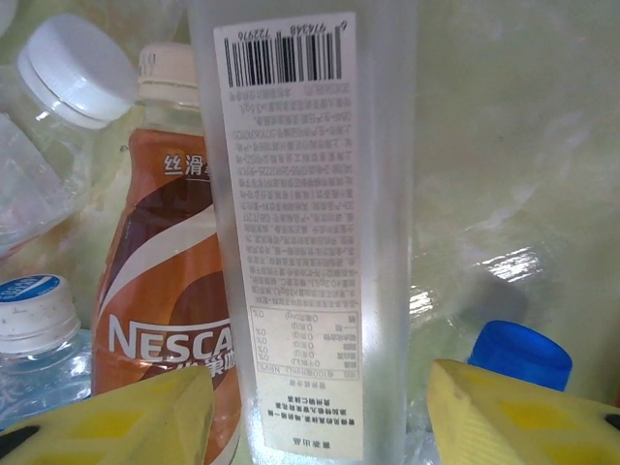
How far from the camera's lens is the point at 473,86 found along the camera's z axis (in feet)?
0.428

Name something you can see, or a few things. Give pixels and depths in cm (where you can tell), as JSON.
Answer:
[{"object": "frosted clear bottle", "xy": [301, 194]}, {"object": "amber-brown bottle", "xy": [166, 281], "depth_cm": 12.2}]

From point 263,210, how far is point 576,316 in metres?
0.135

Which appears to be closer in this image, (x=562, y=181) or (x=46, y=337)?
(x=562, y=181)

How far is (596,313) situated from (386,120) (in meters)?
0.125

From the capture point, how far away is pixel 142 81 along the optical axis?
0.394 ft

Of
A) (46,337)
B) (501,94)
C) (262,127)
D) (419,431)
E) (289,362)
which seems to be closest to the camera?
(262,127)

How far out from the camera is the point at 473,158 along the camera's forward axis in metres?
0.138

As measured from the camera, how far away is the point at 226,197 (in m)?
0.098

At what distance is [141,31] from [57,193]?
0.081 meters

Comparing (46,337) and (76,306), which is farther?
(76,306)

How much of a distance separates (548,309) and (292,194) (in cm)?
12.2

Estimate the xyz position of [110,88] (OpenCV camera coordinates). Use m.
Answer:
(-0.064, -0.046, 0.118)

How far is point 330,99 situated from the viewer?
0.083 m

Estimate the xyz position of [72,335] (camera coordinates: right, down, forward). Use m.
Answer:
(-0.108, 0.046, 0.167)

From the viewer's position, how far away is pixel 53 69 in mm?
111

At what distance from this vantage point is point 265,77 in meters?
0.084

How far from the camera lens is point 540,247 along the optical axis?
0.470 ft
